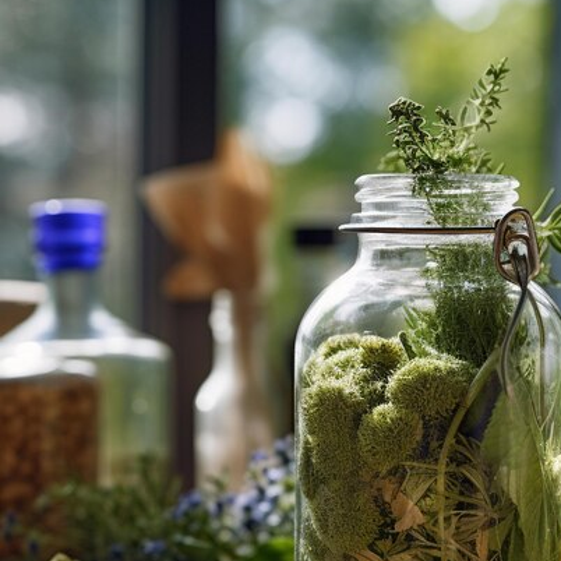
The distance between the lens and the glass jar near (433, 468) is 62 cm.
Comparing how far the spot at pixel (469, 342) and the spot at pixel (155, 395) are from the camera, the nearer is the spot at pixel (469, 342).
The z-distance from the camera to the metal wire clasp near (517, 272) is 63 cm.
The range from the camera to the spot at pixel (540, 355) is 65 cm.
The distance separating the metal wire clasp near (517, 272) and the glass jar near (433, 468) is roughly 7 cm.
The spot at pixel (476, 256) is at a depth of 65 cm.
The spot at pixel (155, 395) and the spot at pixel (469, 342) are 35 cm apart.
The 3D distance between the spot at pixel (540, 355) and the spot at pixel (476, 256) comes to 4 cm.
